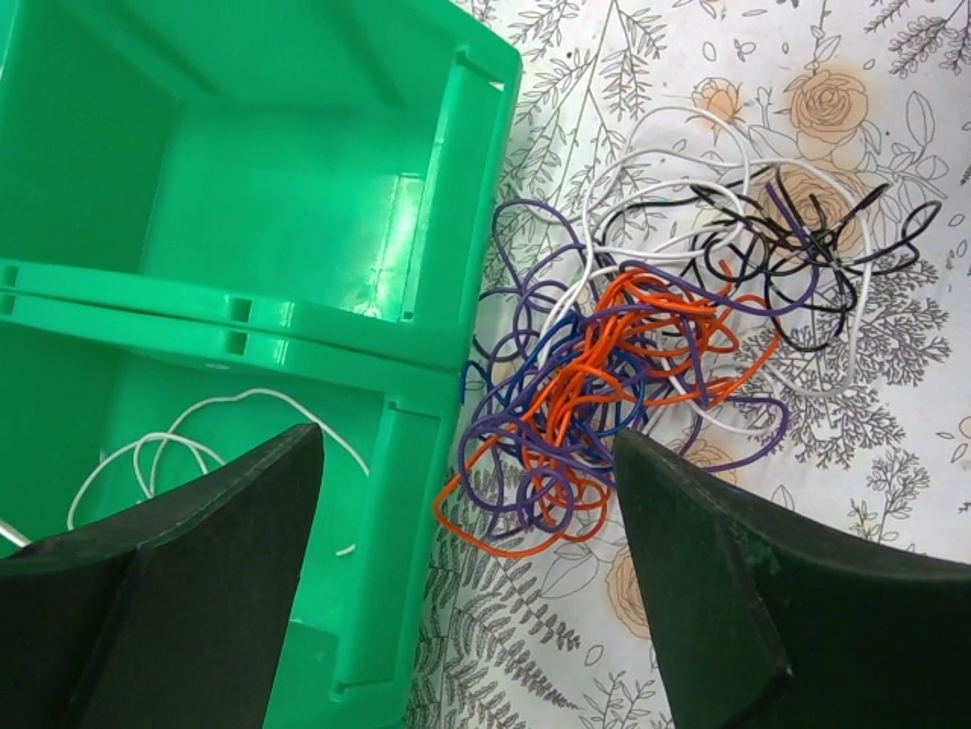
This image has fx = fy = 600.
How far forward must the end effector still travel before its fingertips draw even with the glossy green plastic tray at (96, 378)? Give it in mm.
Around 81 mm

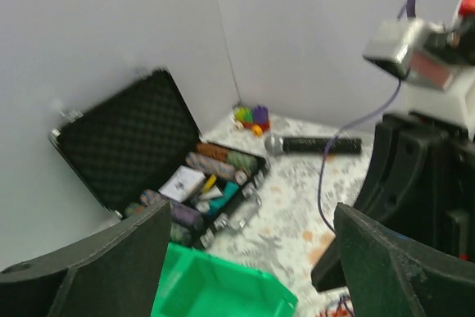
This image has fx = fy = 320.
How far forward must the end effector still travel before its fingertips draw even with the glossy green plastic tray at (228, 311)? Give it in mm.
Around 76 mm

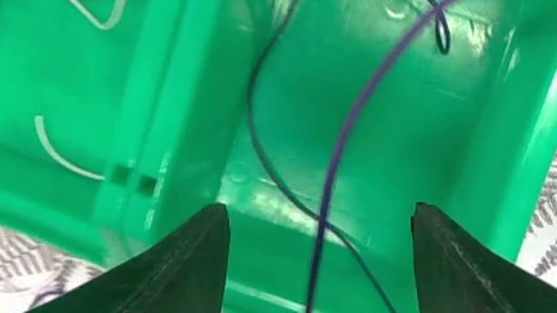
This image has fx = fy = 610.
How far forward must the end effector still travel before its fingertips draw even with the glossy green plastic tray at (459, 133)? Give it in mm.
Around 86 mm

